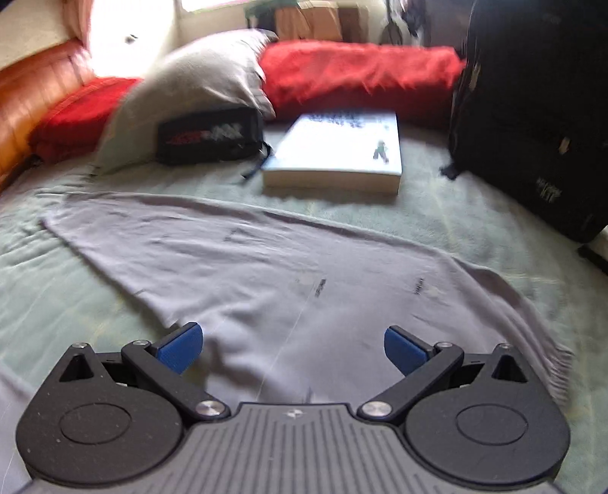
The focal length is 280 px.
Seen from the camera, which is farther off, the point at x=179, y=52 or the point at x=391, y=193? point at x=179, y=52
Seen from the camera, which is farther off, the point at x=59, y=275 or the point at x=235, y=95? point at x=235, y=95
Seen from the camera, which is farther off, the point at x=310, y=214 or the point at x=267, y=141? point at x=267, y=141
